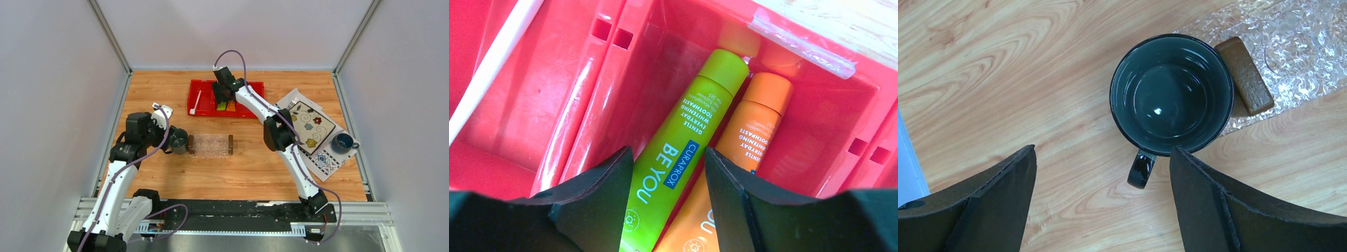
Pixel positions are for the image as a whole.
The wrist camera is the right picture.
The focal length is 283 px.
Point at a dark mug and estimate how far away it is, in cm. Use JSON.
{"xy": [1170, 94], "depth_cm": 28.7}
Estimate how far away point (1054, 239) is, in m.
0.325
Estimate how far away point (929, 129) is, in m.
0.364
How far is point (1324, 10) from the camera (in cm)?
26.0
